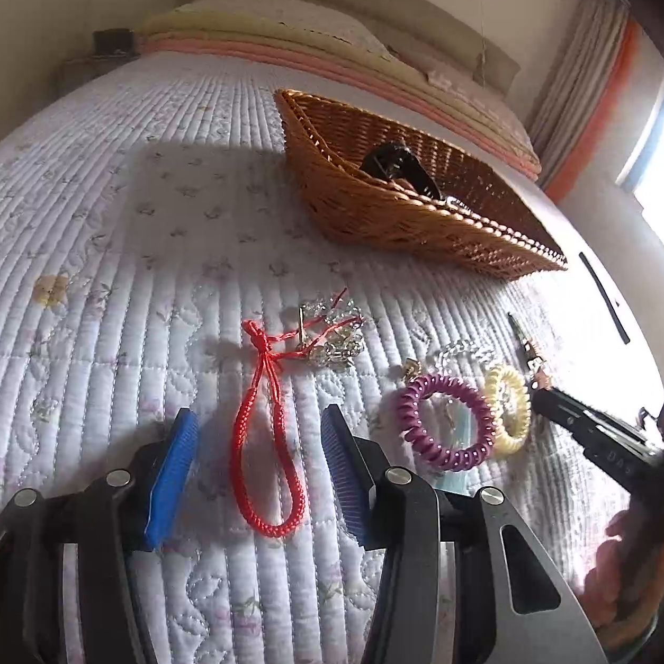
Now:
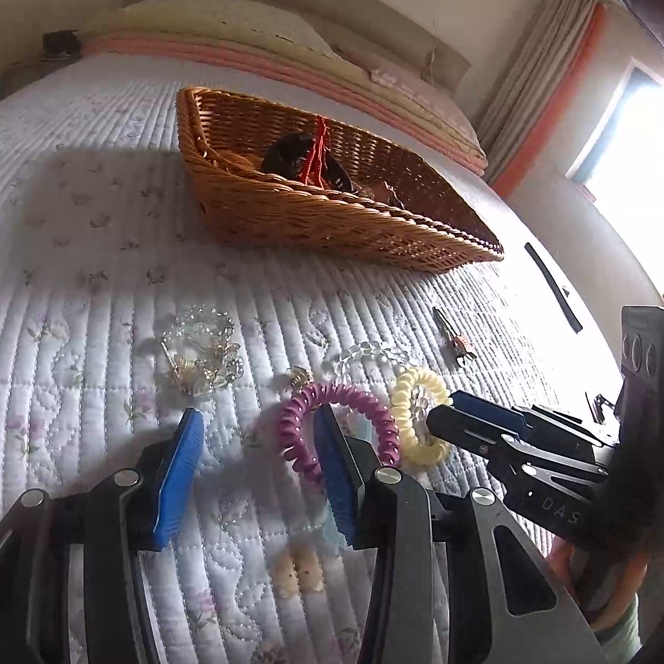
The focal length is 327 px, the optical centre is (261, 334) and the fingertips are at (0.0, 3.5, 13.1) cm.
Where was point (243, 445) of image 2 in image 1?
[369, 427]
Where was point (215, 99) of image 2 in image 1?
[307, 103]
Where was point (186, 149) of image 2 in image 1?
[310, 151]
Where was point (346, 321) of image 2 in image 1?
[442, 320]
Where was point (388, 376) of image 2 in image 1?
[476, 372]
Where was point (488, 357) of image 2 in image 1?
[552, 362]
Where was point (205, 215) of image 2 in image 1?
[316, 214]
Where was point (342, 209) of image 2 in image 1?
[445, 218]
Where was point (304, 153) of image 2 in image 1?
[397, 161]
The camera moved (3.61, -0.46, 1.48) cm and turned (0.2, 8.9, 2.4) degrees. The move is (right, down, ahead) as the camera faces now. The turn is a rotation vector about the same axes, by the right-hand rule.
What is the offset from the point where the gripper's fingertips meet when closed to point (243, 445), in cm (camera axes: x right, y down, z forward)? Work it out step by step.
Same point in image 1: (369, 427)
Lens distortion: too large to triangulate
Estimated depth: about 12.9 cm
Right of the camera: about -0.7 cm
Down from the camera: about 4.6 cm
Offset = (right, down, depth) - fingertips = (-0.7, 4.6, 12.9) - (0.0, 3.5, 13.1) = (-0.7, 1.1, -0.2) cm
Between the fingers? maybe
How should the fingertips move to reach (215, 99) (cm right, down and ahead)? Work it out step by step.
Same point in image 1: (307, 103)
Lens distortion: too large to triangulate
Estimated depth: about 23.5 cm
Right of the camera: about -4.1 cm
Down from the camera: about -21.0 cm
Offset = (right, down, depth) - fingertips = (-4.1, -21.0, 23.5) - (0.0, 3.5, 13.1) = (-4.1, -24.5, 10.4) cm
Between the fingers? no
